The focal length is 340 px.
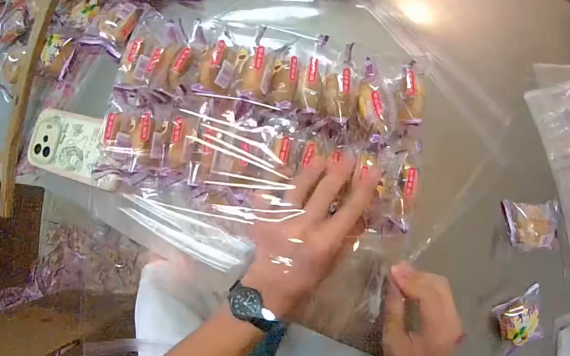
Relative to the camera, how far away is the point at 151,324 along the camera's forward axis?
460mm

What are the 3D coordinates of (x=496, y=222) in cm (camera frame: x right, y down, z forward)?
(28.0, 5.6, 39.1)

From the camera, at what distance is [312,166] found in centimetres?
33.1

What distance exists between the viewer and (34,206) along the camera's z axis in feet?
3.22

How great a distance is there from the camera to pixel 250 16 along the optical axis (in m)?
0.39

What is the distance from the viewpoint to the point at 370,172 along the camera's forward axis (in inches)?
12.62

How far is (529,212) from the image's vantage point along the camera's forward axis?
35.3cm

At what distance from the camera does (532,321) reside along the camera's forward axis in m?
0.32

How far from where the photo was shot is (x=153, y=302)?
1.560 feet

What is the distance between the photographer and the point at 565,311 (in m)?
0.36

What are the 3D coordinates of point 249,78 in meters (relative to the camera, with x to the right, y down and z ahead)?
(-0.036, -0.101, 0.339)

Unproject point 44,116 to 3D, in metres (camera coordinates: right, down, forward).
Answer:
(-0.332, -0.090, 0.381)
